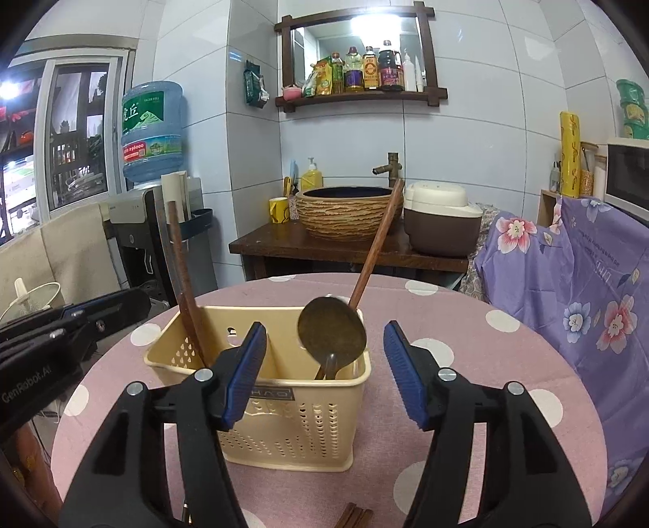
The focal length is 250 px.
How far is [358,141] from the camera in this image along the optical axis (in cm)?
101.3

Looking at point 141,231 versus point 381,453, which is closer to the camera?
point 381,453

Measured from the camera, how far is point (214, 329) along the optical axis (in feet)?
0.61

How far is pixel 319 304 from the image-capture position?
15.2cm

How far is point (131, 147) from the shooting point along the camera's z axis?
61.4 cm

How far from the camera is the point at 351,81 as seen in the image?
836 mm

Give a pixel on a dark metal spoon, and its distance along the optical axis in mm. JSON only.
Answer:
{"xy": [332, 333], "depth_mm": 151}

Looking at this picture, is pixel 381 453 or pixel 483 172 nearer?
pixel 381 453

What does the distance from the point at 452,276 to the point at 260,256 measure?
636mm

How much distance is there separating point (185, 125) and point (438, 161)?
1080 mm

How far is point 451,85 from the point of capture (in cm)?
77.7

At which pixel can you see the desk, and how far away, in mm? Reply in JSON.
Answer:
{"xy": [466, 312], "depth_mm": 399}

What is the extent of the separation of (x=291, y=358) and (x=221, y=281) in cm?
94.1

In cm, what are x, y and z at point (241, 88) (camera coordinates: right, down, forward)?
(-32.8, -68.1, 76.9)

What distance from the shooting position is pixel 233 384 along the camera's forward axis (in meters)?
0.07

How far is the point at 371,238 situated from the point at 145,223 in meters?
0.75

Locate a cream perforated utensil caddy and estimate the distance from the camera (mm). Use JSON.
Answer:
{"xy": [284, 410], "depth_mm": 127}

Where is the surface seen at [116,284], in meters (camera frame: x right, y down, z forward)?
(-0.907, 0.097, 0.796)

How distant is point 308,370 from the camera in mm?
192

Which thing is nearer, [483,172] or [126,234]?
[126,234]
